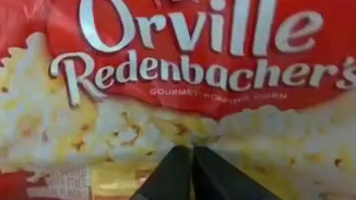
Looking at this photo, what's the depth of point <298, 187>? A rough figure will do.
0.11 metres.
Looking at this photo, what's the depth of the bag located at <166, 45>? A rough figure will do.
0.09 metres.
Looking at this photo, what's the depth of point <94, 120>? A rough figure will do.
0.10 metres.
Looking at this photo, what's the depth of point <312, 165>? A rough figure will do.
0.10 metres.
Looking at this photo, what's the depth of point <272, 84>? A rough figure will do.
0.09 metres.
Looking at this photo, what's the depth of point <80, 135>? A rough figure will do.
0.10 metres.
